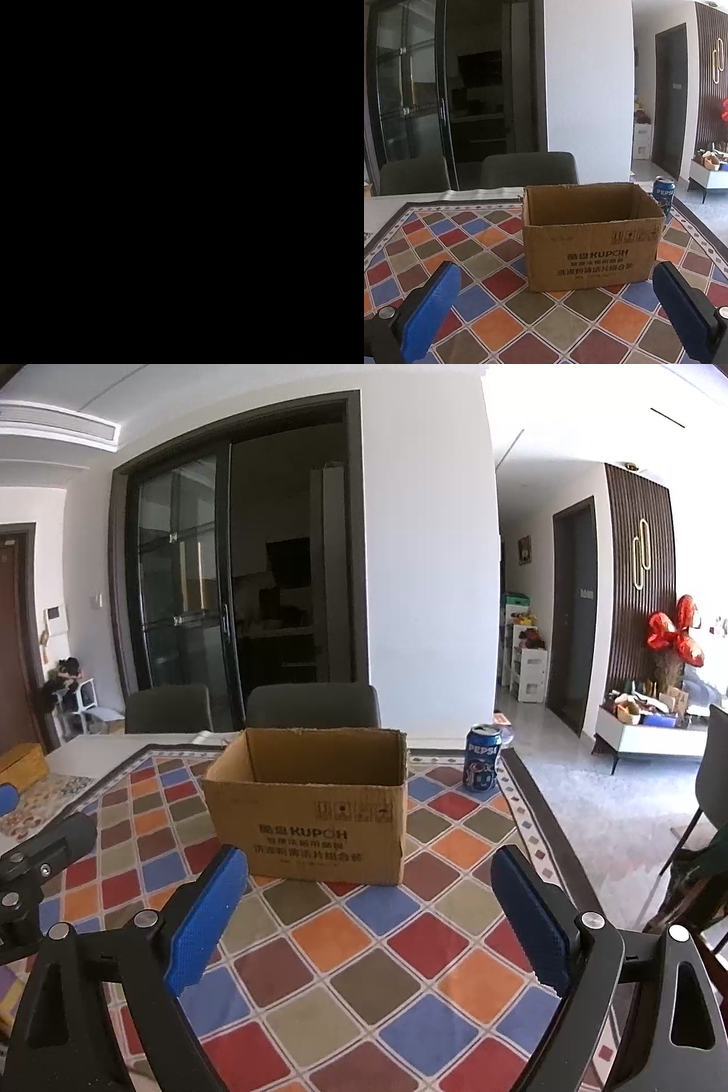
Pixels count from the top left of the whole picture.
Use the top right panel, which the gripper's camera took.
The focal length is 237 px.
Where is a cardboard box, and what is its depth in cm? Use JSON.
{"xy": [590, 238], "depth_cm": 36.0}
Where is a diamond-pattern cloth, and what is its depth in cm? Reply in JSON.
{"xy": [559, 358], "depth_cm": 28.8}
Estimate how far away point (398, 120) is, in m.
1.547
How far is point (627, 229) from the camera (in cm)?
35.7
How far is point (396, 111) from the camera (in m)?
1.510
